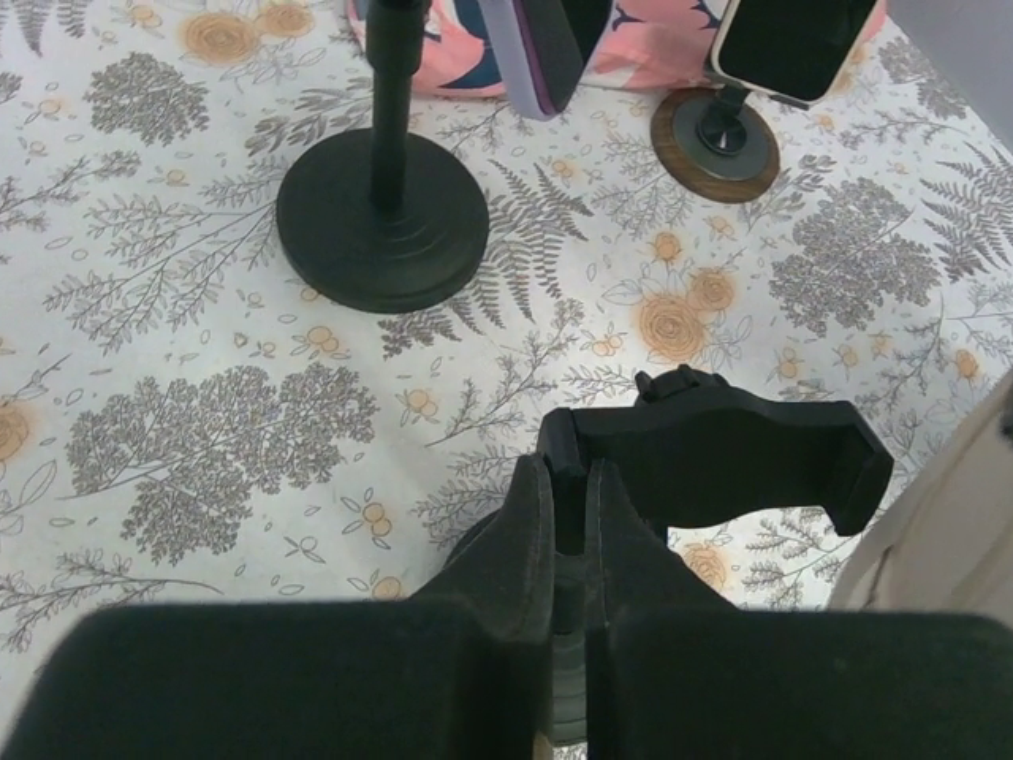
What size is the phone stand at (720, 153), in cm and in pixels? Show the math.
Real size ≈ 9.1 cm
Edge pixels: (681, 91), (749, 199)
Size in the image = √((749 - 681)² + (199 - 91)²) = 128 px
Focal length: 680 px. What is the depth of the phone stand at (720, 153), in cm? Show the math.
Distance from the camera = focal length · real size / size in the image = 680 · 9.1 / 128 = 48.3 cm
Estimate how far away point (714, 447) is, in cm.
15.5
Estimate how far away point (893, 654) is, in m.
0.033
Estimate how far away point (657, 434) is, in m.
0.149
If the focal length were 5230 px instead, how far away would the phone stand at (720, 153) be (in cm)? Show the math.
Distance from the camera = focal length · real size / size in the image = 5230 · 9.1 / 128 = 371.8 cm
